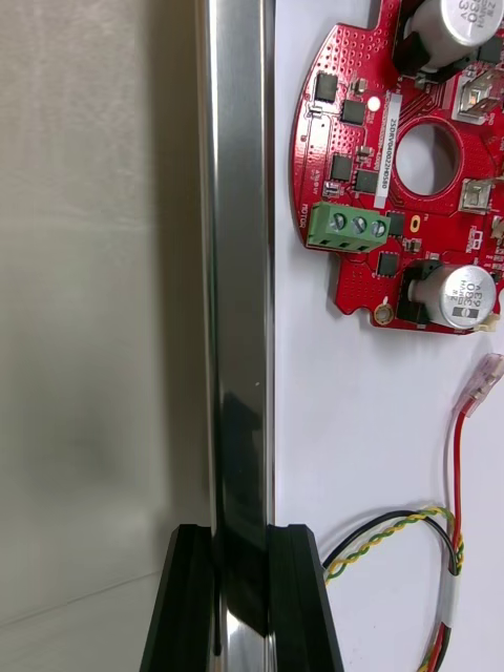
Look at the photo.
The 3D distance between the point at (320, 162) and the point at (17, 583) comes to 132 millimetres.
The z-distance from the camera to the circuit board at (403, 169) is 120 millimetres.
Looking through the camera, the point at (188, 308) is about 104 millimetres away.
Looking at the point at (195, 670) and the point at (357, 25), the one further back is the point at (357, 25).
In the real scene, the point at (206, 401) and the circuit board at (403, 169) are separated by 87 millimetres, point to point.
